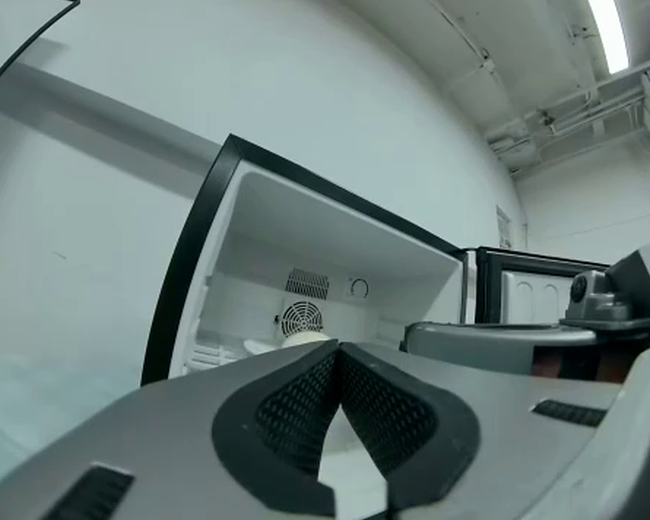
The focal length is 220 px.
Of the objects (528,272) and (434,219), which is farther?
(434,219)

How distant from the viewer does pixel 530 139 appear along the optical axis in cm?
155.7

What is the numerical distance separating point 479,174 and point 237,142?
6.741 feet

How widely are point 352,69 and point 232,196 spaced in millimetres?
1241

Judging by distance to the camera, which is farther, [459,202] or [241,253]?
[459,202]

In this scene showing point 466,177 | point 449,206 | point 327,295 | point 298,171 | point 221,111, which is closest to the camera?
point 298,171

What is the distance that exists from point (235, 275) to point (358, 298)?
0.259 meters

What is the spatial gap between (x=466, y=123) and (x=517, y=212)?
52.99 inches

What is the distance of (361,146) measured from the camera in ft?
2.958

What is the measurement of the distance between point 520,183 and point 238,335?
138.84 inches

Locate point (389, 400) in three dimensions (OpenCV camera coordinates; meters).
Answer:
(0.022, 0.053, 0.074)

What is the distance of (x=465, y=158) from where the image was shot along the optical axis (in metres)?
1.424

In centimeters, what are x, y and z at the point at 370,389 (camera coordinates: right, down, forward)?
(1.7, 5.4, 8.5)

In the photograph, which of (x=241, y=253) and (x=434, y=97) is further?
(x=434, y=97)

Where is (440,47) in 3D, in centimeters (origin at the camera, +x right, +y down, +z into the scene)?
(85.7, -160.2, 107.3)

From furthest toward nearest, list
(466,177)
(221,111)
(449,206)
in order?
(466,177) → (449,206) → (221,111)

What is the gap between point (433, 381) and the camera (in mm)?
67

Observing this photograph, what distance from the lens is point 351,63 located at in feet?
3.032

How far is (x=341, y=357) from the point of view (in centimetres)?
10.4

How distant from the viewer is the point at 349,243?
1.042 ft

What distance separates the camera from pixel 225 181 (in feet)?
0.599

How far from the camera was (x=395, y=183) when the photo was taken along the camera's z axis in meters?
0.987

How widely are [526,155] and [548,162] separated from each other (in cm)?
44.7
